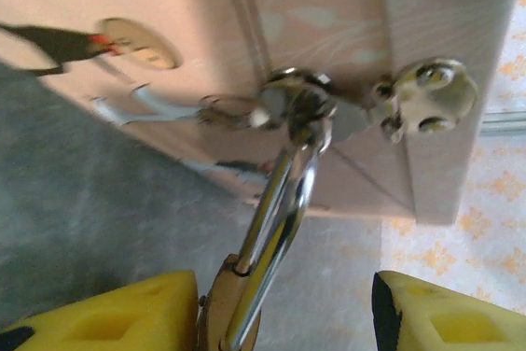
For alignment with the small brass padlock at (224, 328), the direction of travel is left.
